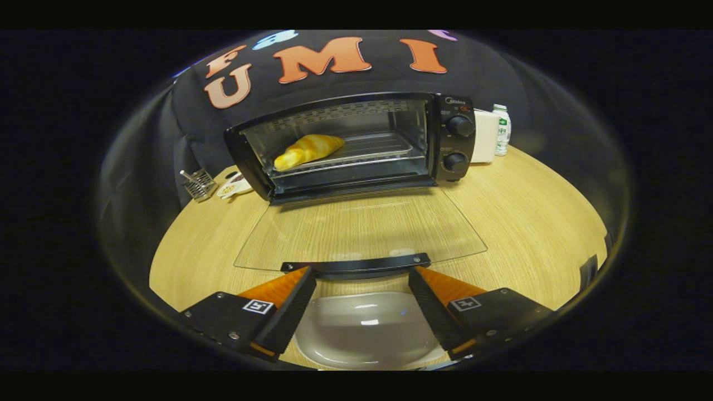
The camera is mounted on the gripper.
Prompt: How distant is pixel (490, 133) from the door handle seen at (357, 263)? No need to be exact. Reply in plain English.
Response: Around 400 mm, point to point.

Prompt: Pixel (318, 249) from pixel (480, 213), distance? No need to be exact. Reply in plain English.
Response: Around 253 mm, point to point.

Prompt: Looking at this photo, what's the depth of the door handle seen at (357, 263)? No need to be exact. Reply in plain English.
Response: The camera is 181 mm from the door handle seen at (357, 263).

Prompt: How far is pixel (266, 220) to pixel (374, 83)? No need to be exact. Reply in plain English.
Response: 746 mm

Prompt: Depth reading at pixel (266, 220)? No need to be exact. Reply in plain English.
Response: Pixel (266, 220) sits about 313 mm away.

